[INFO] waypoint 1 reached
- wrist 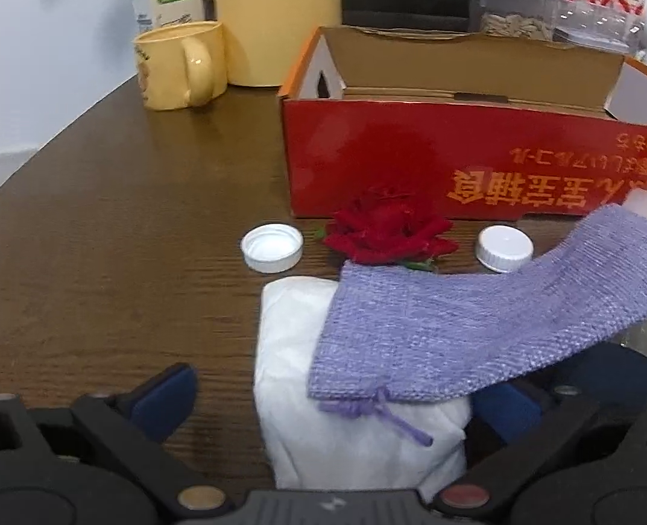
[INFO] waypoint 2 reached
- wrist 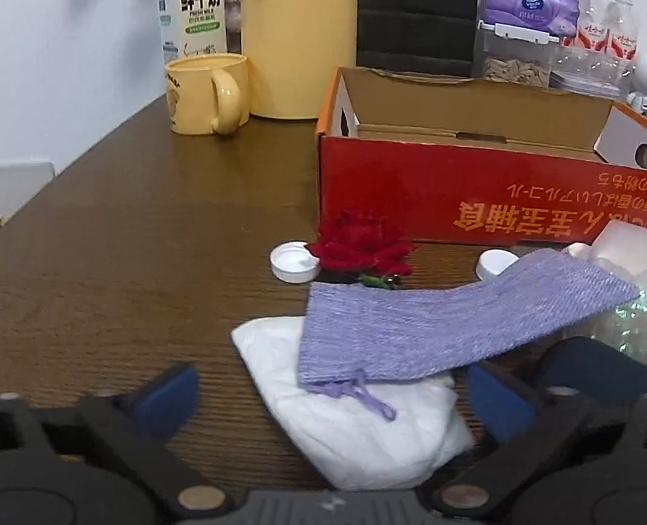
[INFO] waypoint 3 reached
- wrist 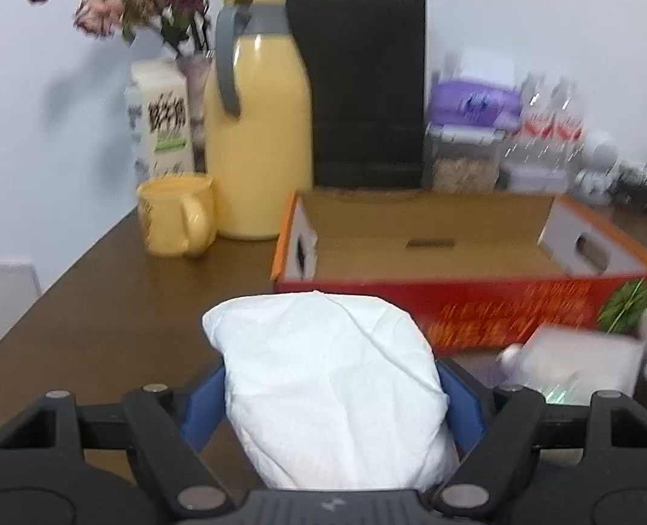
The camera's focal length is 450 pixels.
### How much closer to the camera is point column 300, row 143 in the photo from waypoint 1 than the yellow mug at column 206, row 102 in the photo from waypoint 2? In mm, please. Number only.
225

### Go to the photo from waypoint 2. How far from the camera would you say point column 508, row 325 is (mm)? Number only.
166

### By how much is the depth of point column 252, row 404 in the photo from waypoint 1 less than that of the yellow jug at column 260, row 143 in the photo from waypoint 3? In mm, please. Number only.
356

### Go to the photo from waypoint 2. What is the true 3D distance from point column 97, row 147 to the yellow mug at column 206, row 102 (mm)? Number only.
139

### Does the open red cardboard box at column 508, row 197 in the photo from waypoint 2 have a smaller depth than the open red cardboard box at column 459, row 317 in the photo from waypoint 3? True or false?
True.

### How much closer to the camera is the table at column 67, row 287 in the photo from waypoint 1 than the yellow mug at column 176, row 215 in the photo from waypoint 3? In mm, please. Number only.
279

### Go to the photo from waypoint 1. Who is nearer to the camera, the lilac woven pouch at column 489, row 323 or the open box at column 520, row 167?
lilac woven pouch

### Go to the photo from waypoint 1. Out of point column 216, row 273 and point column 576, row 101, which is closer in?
point column 216, row 273

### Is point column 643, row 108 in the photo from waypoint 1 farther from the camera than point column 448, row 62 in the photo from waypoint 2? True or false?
False.

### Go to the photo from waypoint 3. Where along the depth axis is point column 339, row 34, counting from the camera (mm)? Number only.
601

